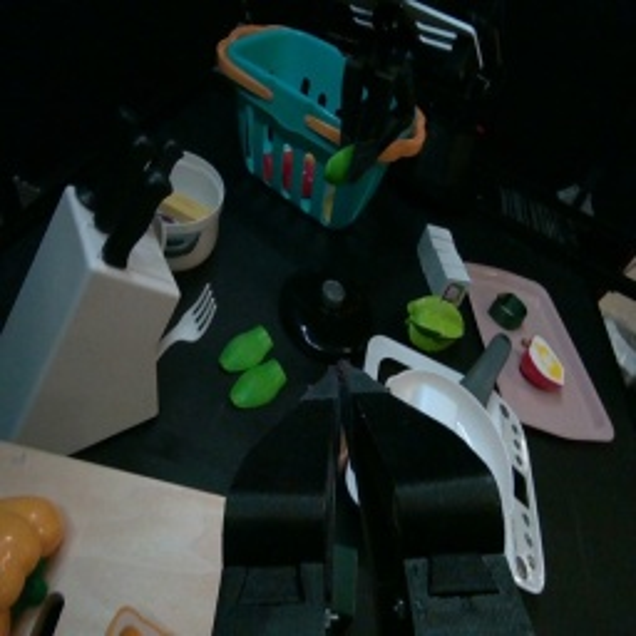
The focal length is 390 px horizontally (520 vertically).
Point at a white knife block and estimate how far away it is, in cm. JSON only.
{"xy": [80, 336], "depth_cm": 25.0}
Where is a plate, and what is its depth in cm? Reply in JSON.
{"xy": [572, 411], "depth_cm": 47.8}
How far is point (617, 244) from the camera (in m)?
0.752
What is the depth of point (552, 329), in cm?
56.5
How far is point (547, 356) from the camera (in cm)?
48.3
